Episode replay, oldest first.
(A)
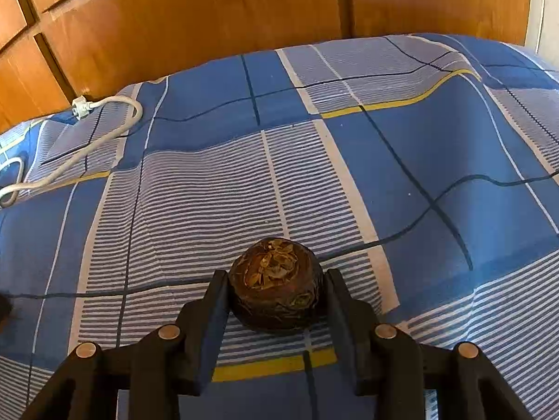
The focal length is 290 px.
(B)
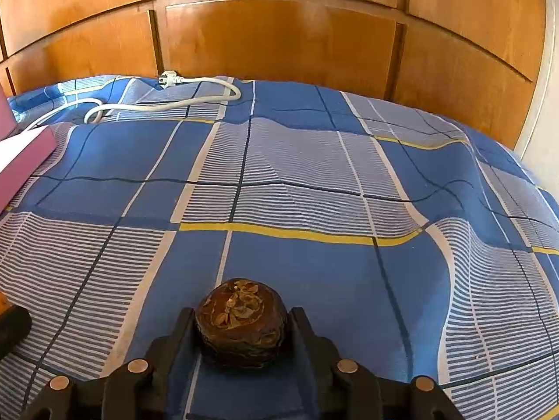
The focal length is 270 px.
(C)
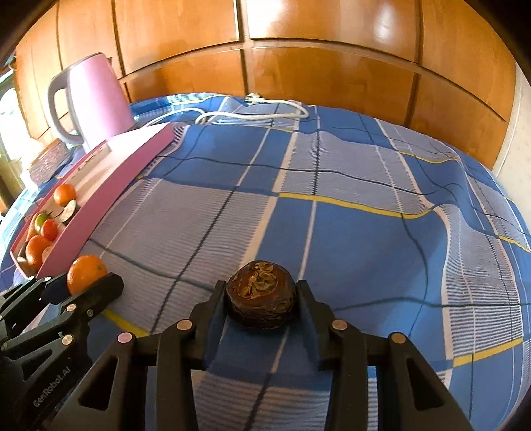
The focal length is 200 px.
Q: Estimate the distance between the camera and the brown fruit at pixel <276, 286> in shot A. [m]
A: 0.103 m.
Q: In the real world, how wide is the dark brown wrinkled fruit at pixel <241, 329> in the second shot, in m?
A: 0.037 m.
